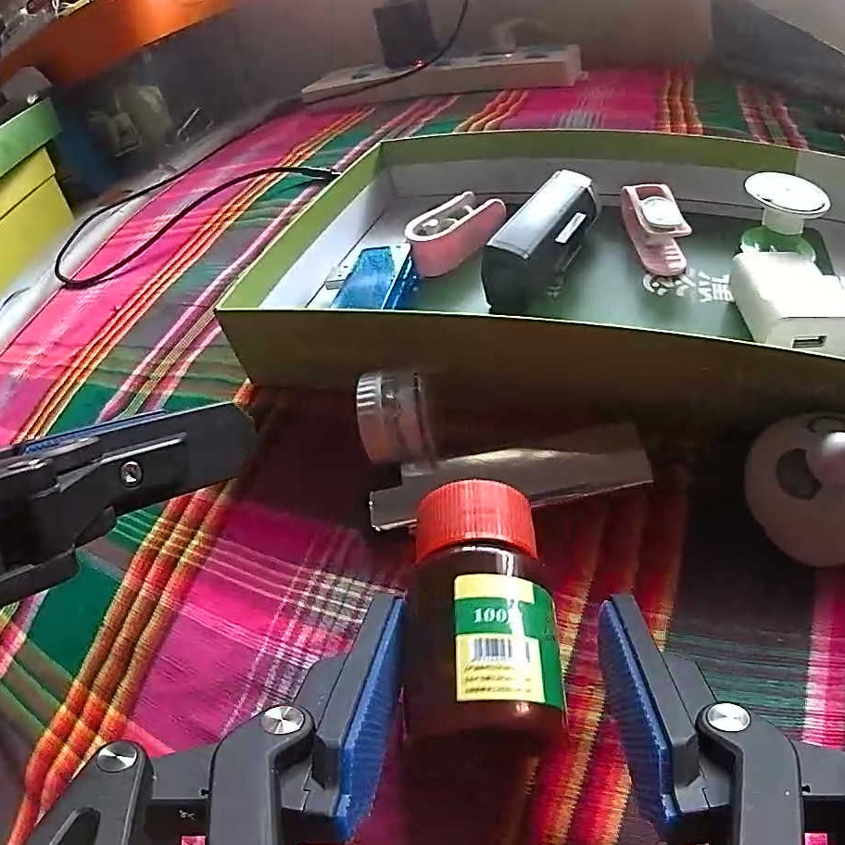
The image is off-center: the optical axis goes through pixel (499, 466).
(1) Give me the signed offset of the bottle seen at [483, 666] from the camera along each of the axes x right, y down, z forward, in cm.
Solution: -0.2, 3.5, 9.7
